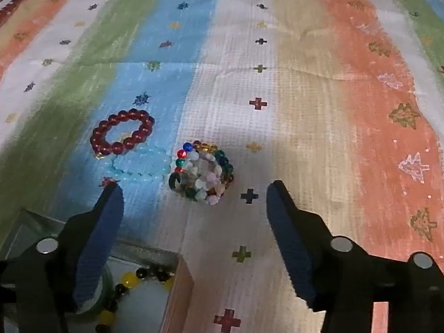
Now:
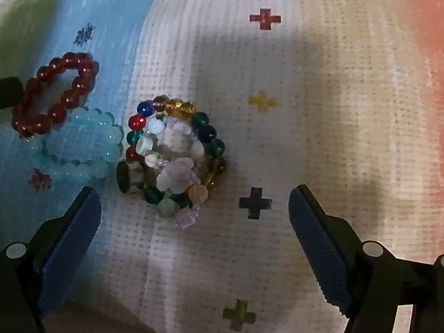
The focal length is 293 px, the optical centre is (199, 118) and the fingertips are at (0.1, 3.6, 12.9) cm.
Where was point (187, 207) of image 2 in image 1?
[213, 195]
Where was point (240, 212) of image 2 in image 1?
[241, 200]
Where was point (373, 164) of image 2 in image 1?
[315, 180]
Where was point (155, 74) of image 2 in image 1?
[193, 128]
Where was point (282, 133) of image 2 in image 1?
[264, 163]
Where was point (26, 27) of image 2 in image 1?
[92, 85]
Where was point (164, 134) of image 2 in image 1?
[198, 160]
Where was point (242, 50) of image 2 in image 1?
[244, 120]
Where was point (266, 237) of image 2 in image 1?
[256, 212]
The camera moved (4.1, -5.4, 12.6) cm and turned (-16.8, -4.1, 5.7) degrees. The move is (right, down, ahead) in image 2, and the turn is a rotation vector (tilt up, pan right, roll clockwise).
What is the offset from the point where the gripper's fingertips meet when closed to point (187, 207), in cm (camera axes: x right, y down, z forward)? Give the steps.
In image 1: (213, 195)
Lens distortion: small
Without the rotation = (213, 195) rotated by (16.8, 4.1, -5.7) degrees = (237, 105)
Disparity in y = 105 − 207 = -102 px
Pixels from centre = 105 − 118 = -13 px
Depth = (focal length × move down − pixels from centre × move ahead) / disparity = (293 × (-5.4) − (-13) × 12.6) / (-102) = (-1582.2 − (-163.8)) / (-102) = -1418.4 / (-102) = 13.9 cm
Right of the camera ≈ -0.6 cm
Down from the camera ≈ 4.4 cm
Offset = (right, down, depth) − fingertips = (-0.6, 4.4, 13.9) − (0.1, 3.6, 12.9) = (-0.7, 0.8, 1.0) cm
Between the fingers? maybe
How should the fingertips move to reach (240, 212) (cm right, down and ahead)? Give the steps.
In image 1: (241, 200)
Lens distortion: small
Without the rotation = (241, 200) rotated by (16.8, 4.1, -5.7) degrees = (264, 107)
Disparity in y = 107 − 212 = -105 px
Pixels from centre = 107 − 118 = -11 px
Depth = (focal length × move down − pixels from centre × move ahead) / disparity = (293 × (-5.4) − (-11) × 12.6) / (-105) = (-1582.2 − (-138.6)) / (-105) = -1443.6 / (-105) = 13.7 cm
Right of the camera ≈ 2.0 cm
Down from the camera ≈ 4.6 cm
Offset = (right, down, depth) − fingertips = (2.0, 4.6, 13.7) − (0.1, 3.6, 12.9) = (1.9, 1.0, 0.8) cm
Between the fingers? maybe
